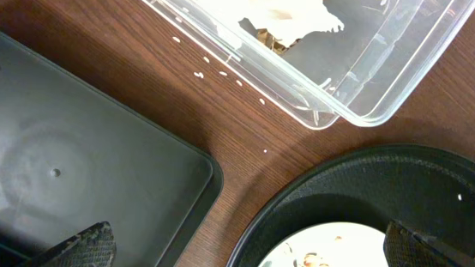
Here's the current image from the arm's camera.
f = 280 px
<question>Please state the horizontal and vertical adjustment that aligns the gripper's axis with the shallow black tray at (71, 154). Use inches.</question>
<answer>left: 6.5 in, down: 2.1 in</answer>
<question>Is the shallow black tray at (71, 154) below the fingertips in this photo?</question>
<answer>no</answer>
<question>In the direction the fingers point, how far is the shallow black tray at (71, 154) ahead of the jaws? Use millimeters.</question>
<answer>151 mm</answer>
